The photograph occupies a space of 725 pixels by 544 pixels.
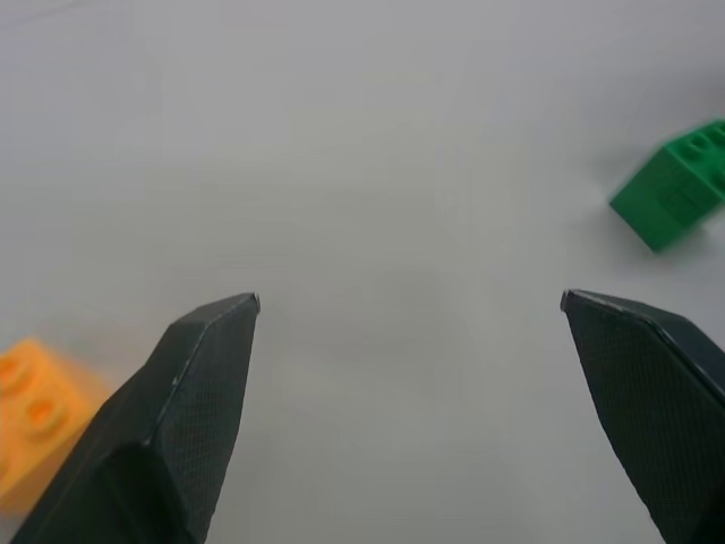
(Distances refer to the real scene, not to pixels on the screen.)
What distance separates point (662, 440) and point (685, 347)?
0.049ft

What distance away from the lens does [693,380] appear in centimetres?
6.2

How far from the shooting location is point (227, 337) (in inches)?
3.16

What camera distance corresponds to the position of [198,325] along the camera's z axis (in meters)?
0.072

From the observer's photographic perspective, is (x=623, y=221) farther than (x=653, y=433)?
Yes

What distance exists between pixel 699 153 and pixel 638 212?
0.096 feet

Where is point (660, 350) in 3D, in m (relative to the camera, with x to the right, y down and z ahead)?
(0.046, 0.012, 0.068)

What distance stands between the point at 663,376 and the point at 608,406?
0.018m

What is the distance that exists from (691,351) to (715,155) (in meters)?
0.143

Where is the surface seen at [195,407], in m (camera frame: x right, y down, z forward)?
(-0.024, 0.020, 0.065)

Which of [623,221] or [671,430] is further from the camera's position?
[623,221]

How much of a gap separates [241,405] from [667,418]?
0.073 m

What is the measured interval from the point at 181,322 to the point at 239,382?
19mm

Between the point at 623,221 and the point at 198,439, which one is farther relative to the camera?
the point at 623,221

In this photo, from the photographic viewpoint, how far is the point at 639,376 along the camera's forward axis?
0.238 feet

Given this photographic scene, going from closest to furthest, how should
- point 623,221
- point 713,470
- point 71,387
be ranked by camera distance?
1. point 713,470
2. point 71,387
3. point 623,221

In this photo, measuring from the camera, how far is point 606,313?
83 millimetres

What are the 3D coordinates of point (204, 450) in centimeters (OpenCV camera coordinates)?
(-2.4, 2.7, 6.7)

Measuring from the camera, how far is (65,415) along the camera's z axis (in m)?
0.107

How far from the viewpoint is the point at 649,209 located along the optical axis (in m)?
0.178

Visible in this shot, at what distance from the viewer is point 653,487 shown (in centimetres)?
7.0

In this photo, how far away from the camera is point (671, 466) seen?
0.216 ft

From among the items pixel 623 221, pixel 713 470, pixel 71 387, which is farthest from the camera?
pixel 623 221
